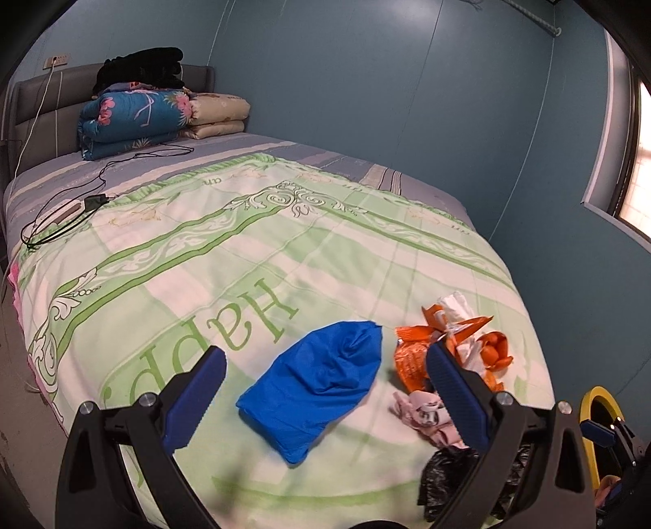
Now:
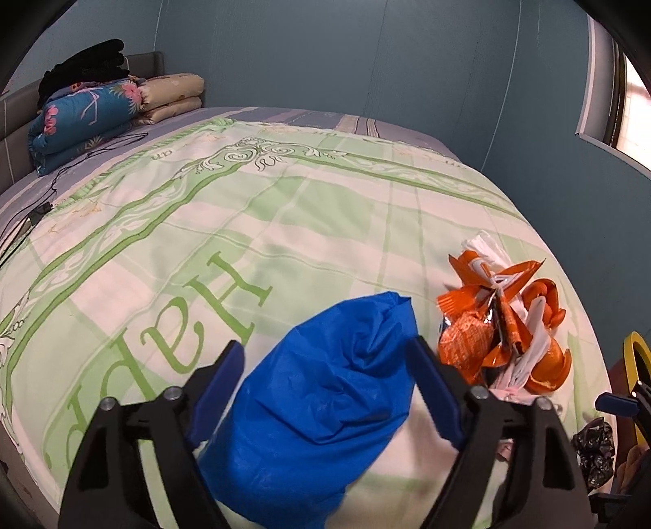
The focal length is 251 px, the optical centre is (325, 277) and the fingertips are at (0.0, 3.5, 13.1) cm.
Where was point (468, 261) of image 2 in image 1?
[434, 311]
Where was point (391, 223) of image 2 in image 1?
[389, 277]
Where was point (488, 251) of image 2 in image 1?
[457, 307]
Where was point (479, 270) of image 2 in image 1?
[439, 319]
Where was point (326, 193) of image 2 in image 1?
[344, 246]
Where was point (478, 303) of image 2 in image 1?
[431, 339]
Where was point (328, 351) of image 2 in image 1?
[329, 346]
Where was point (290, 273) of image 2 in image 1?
[311, 302]
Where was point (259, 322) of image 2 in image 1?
[287, 328]
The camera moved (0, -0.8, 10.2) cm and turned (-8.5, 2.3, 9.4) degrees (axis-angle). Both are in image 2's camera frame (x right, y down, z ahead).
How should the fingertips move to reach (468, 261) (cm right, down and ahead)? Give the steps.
Match in image 1: (434, 311)
Lens distortion: too large to triangulate
Depth ≈ 19.0 cm
Right of the camera ≈ 12.2 cm
Down from the camera ≈ -1.4 cm
Offset = (right, down, depth) − fingertips = (12.2, -1.4, 19.0) − (0.0, 3.5, 13.1) = (12.2, -4.9, 5.9) cm
Would closing now pinch that exact spot? no
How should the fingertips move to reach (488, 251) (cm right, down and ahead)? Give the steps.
Match in image 1: (457, 307)
Lens distortion: too large to triangulate
Depth ≈ 22.6 cm
Right of the camera ≈ 17.4 cm
Down from the camera ≈ -2.8 cm
Offset = (right, down, depth) − fingertips = (17.4, -2.8, 22.6) − (0.0, 3.5, 13.1) = (17.4, -6.3, 9.5) cm
Would closing now pinch that exact spot? no
